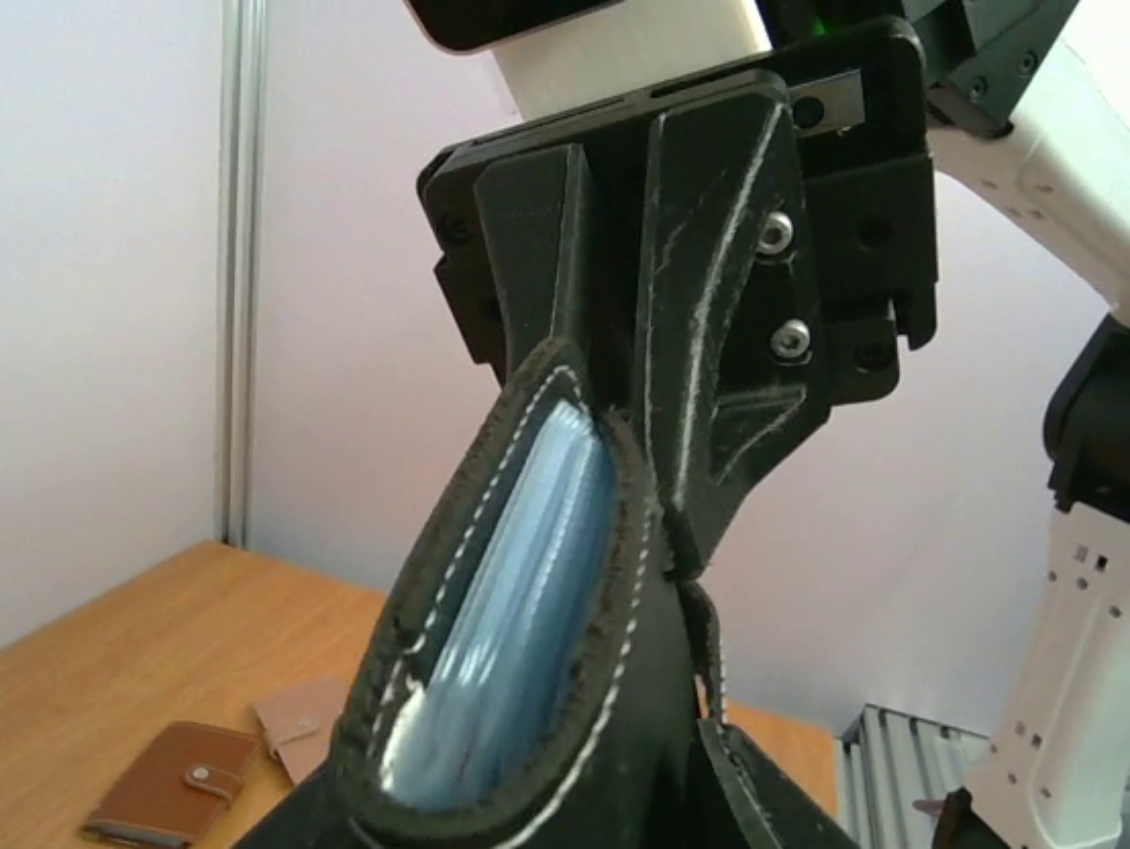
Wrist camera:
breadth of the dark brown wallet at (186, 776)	103 mm.
